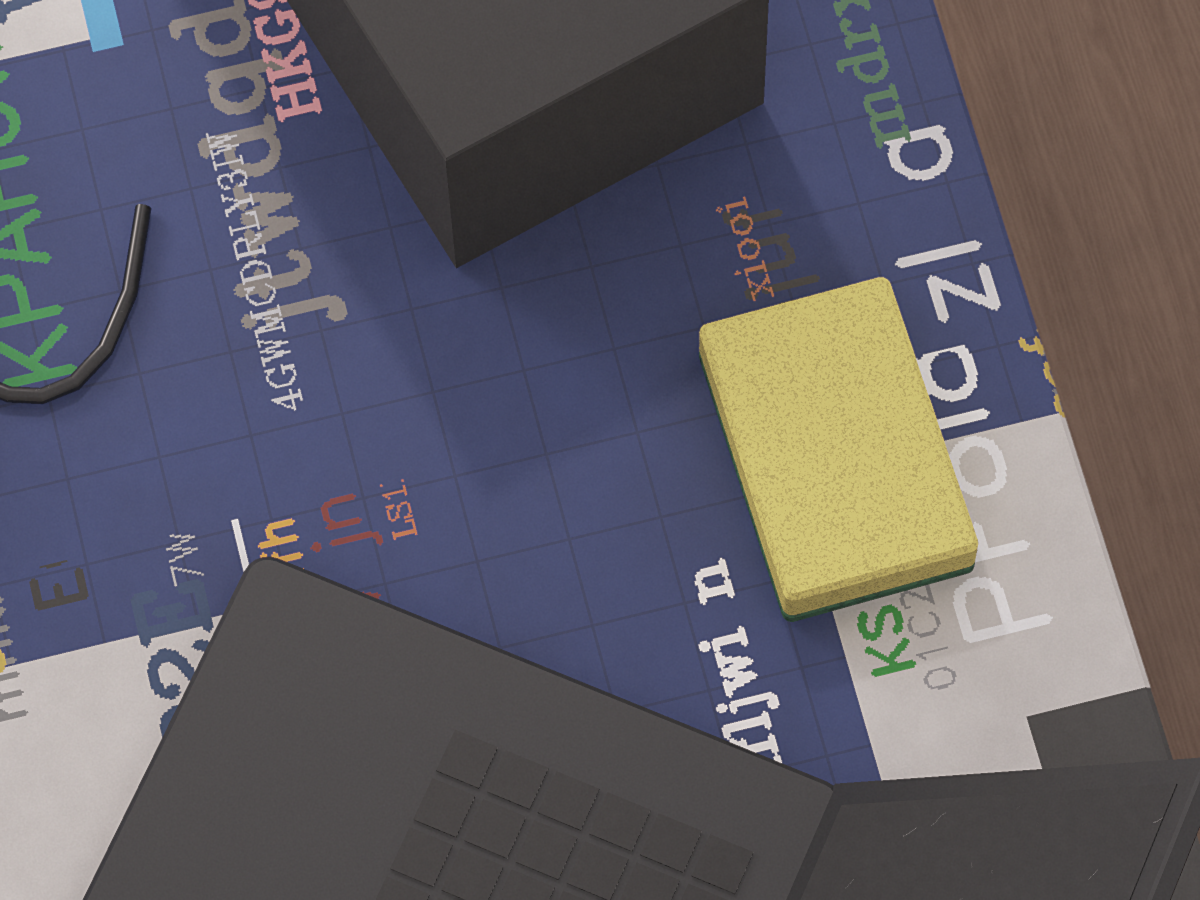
range to the spot at [332, 785] = 1.59 m
the sponge at [837, 449] camera range = 1.62 m
the spot at [369, 156] depth value = 1.69 m
depth of the spot at [740, 769] = 1.59 m
depth reading for the spot at [495, 663] = 1.60 m
the spot at [848, 707] z-depth = 1.61 m
camera depth of the spot at [667, 782] = 1.59 m
